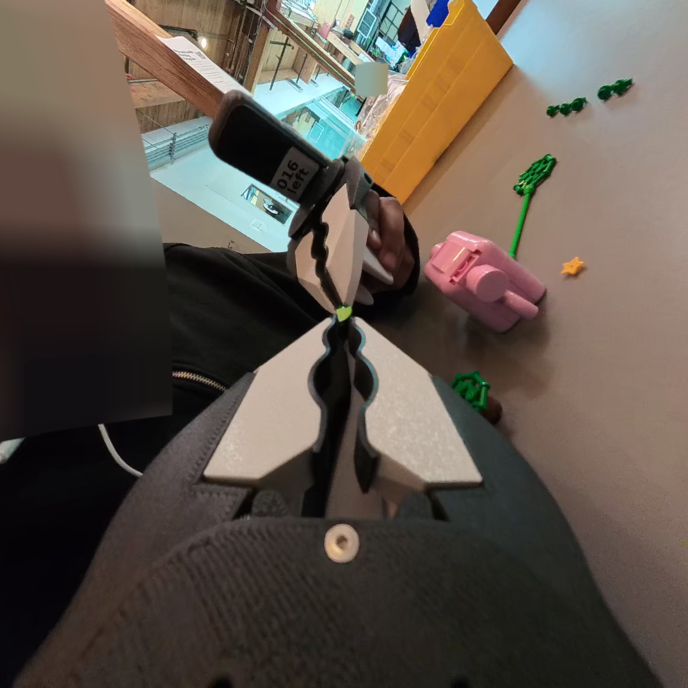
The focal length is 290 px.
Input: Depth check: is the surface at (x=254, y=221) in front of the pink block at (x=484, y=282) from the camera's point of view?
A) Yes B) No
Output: B
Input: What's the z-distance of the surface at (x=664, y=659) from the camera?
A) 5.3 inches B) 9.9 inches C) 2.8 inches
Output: C
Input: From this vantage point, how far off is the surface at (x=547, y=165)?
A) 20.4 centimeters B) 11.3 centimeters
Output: A
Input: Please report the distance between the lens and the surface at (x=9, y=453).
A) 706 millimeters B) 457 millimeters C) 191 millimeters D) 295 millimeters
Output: C
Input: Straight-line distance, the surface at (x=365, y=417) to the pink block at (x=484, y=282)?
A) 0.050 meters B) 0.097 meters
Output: B
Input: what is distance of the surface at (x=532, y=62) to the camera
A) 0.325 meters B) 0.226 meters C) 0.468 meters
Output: A
